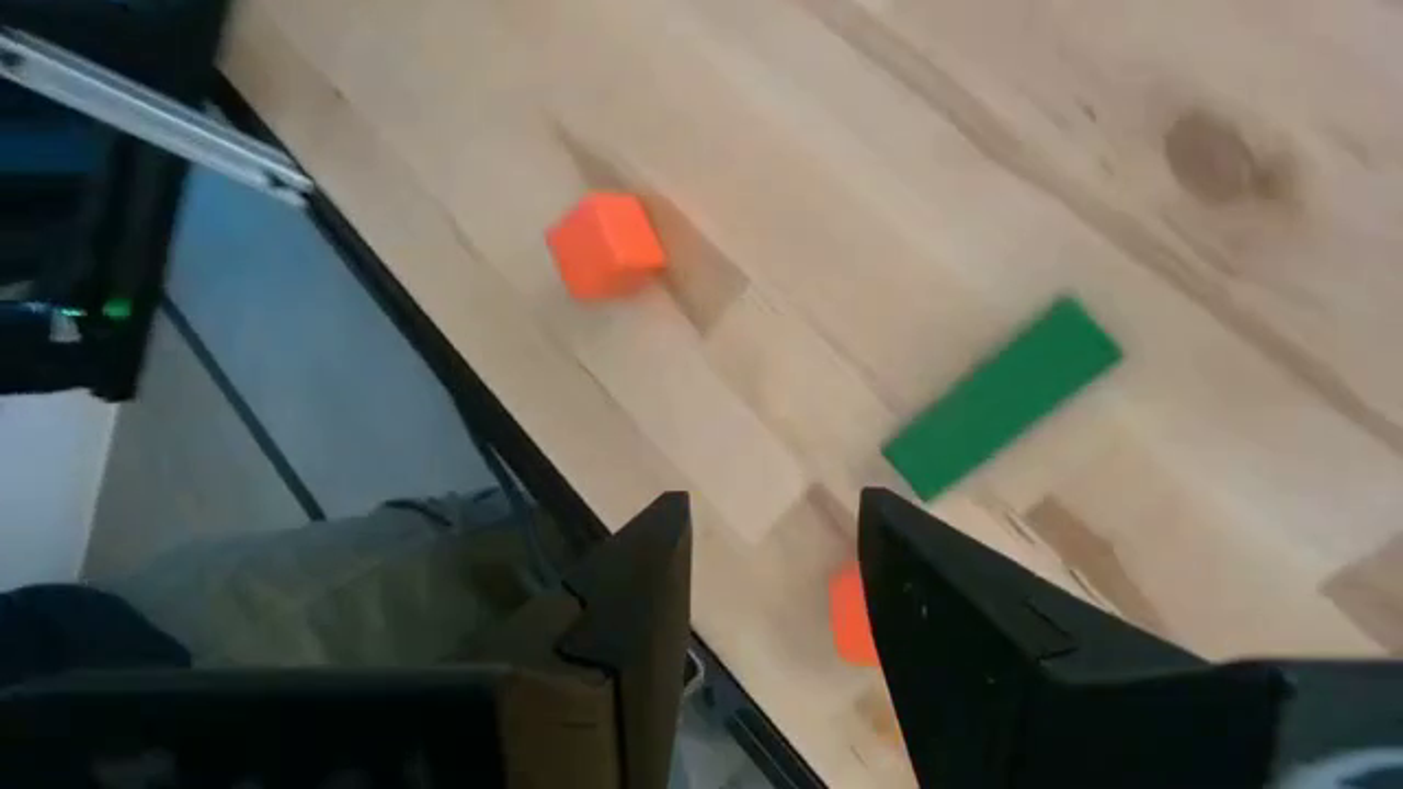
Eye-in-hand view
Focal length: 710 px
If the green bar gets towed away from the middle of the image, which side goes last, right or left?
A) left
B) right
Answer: A)
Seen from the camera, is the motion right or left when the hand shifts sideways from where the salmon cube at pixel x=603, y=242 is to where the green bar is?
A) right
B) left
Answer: A)
